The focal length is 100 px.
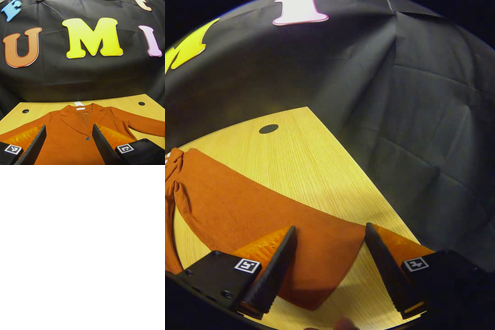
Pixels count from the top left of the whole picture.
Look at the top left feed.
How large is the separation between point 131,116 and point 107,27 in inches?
23.72

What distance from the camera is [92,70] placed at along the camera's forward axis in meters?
0.569

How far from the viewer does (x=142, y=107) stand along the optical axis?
20.49 inches

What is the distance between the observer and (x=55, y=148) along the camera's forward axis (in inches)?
10.69

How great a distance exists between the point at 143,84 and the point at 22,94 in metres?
0.960

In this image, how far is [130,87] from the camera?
0.654 metres

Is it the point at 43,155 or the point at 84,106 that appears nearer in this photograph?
the point at 43,155

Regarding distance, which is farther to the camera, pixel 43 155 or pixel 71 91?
pixel 71 91

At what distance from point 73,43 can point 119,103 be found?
1.745 feet

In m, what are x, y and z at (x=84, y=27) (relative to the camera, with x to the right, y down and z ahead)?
(0.025, -0.382, 0.492)

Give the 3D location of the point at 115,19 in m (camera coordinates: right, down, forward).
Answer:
(0.235, -0.467, 0.471)

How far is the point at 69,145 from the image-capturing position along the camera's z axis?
0.959 ft

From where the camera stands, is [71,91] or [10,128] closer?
[10,128]

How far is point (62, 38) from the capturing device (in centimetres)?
51.6

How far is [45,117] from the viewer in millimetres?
491

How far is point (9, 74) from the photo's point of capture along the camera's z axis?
541 millimetres

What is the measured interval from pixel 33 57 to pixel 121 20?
64.7 centimetres
